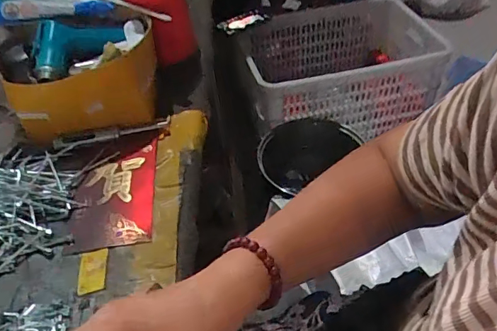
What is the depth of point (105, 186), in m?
0.481
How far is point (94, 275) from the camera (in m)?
0.405
